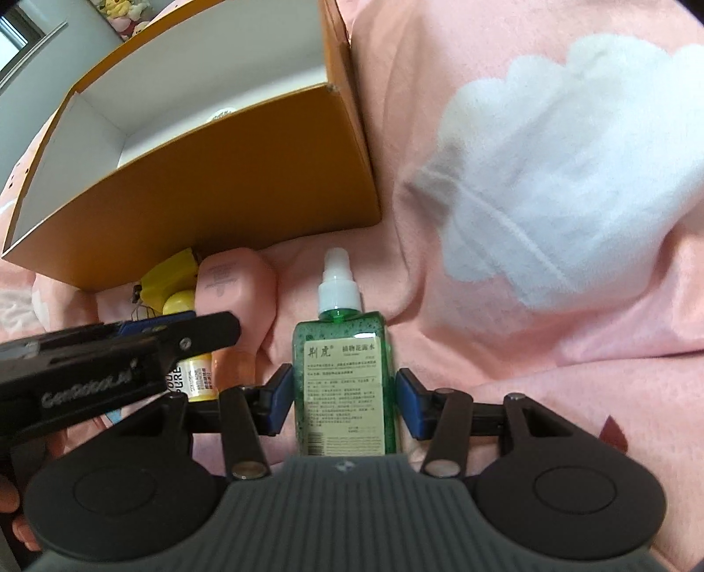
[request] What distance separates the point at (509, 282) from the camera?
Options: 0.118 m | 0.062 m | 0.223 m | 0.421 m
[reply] 0.118 m
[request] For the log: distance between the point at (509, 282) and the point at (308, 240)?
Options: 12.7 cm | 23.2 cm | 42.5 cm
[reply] 12.7 cm
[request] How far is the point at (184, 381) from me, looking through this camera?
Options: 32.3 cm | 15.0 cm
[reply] 15.0 cm
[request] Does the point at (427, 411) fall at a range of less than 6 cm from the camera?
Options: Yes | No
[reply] No
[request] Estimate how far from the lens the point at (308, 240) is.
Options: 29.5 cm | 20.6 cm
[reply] 20.6 cm
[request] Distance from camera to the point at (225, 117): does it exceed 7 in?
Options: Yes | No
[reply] No
